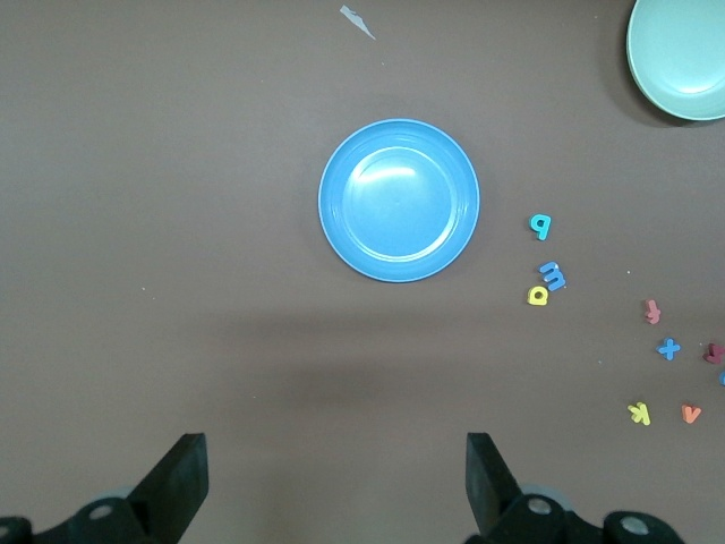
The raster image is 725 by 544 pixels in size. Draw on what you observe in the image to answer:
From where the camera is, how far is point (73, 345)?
1.875 feet

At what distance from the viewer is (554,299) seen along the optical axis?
584 mm

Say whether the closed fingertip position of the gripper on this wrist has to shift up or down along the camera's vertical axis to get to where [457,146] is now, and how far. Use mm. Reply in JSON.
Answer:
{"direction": "up", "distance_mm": 219}

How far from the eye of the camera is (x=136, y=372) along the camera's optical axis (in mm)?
579

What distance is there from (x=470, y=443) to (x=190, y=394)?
52.8cm

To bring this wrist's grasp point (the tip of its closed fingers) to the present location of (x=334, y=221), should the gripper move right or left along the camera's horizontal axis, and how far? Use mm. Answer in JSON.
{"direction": "left", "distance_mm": 28}

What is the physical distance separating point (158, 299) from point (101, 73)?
0.931 feet

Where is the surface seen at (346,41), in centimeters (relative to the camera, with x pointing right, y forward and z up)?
(-2.4, 53.0, 28.6)

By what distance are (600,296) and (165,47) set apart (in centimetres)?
63.7

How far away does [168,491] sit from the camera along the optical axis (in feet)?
0.394

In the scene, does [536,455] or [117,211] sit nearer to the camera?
[117,211]

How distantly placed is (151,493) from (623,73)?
0.655 metres

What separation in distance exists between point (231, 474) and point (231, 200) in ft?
1.225

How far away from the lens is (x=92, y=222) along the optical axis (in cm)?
55.1

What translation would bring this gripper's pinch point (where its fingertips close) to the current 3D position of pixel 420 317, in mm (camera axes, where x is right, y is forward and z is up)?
(83, 417, 8)

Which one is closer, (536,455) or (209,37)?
(209,37)

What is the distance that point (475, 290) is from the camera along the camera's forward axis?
22.80 inches

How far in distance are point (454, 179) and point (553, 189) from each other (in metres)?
0.133

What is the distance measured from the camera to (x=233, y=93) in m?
0.534

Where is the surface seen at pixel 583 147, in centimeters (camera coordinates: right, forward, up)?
(27.9, 55.8, 16.5)

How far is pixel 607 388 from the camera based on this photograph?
60.4 cm

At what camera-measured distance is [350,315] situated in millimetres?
578

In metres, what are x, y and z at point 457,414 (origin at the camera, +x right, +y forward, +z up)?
(0.125, 0.601, -0.188)

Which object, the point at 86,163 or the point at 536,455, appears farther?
the point at 536,455

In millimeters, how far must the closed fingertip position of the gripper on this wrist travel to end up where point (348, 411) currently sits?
448
